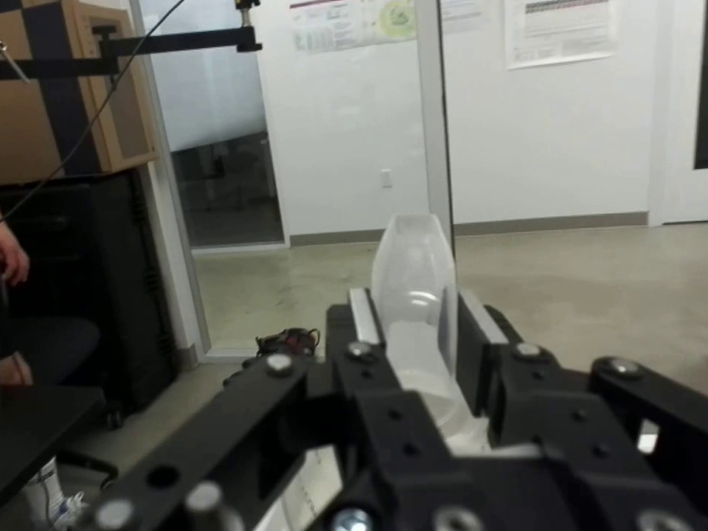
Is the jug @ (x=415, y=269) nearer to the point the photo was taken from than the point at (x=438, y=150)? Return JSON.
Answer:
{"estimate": true}
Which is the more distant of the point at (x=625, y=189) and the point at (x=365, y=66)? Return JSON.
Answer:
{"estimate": "point at (x=625, y=189)"}
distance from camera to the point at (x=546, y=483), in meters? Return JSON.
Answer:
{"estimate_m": 0.09}
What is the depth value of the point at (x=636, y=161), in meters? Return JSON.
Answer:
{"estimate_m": 3.22}
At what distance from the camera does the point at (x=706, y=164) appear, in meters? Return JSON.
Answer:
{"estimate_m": 3.06}
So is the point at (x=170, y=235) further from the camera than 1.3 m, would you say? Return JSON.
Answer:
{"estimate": true}
